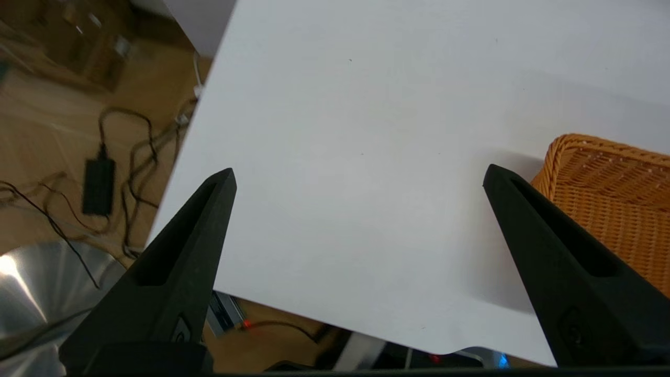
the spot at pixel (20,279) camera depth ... 106.6 centimeters.
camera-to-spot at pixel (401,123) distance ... 46.4 centimeters.
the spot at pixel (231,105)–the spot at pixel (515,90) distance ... 40.0 centimeters.
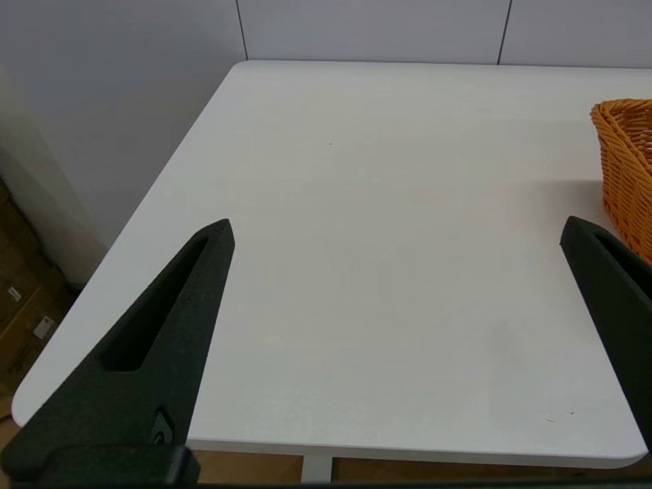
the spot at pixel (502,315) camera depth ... 32.7 centimeters.
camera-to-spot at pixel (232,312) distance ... 34.8 centimeters.
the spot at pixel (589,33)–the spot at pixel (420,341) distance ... 60.4 centimeters.
